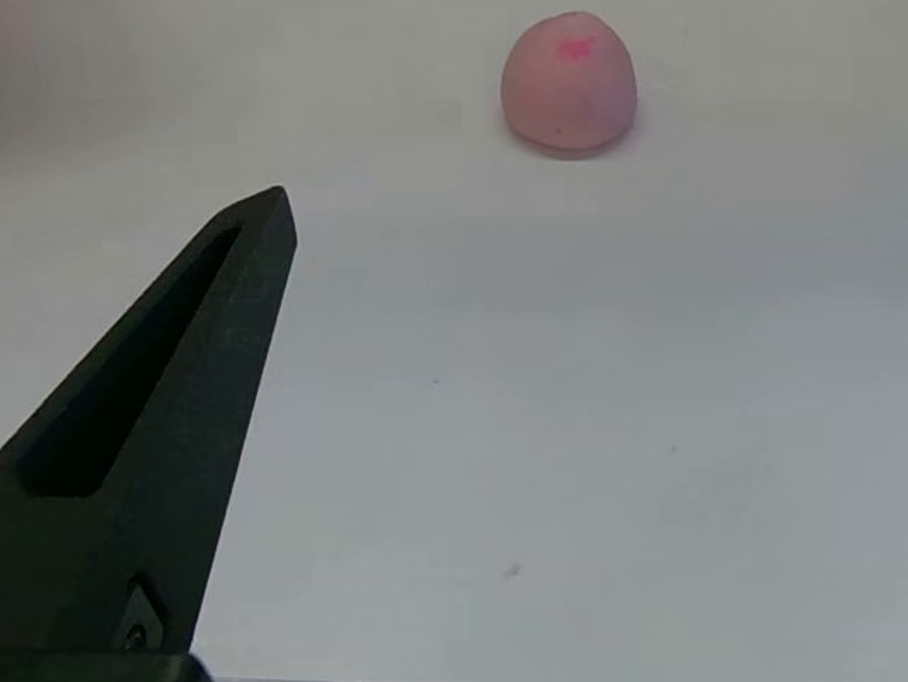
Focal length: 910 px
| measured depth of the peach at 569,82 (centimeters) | 37.2 |
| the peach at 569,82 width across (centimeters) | 5.8 |
